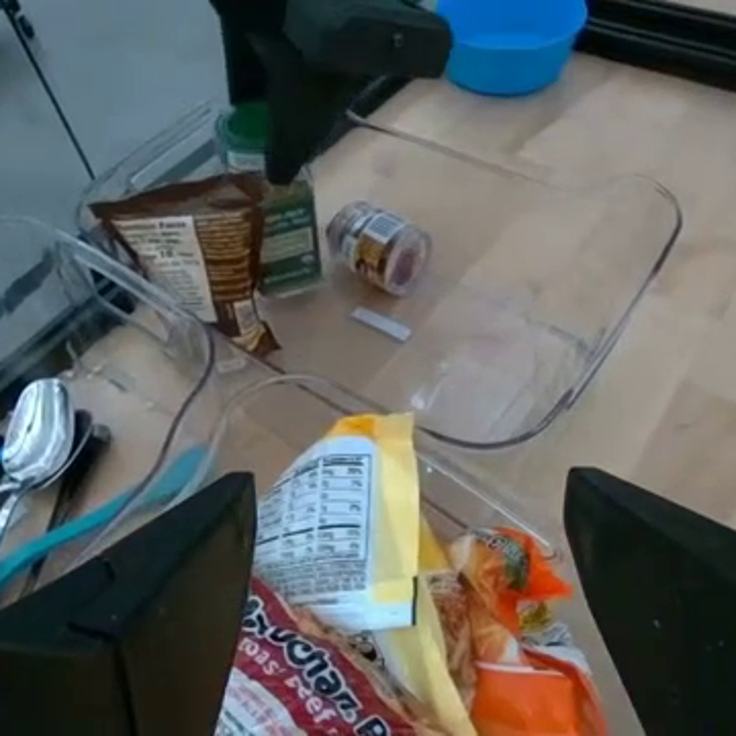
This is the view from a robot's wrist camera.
<question>In the hand cam, gripper up or down to aim squarely at the orange bag @ (536,696)?</question>
<answer>down</answer>
<question>What lateral correction lines the TCP up with the orange bag @ (536,696), in cm? Digits only. Positive means right.</question>
<answer>4.3</answer>
<question>gripper pushed 2.8 centimetres where it points... still short of the orange bag @ (536,696)?</question>
<answer>yes</answer>
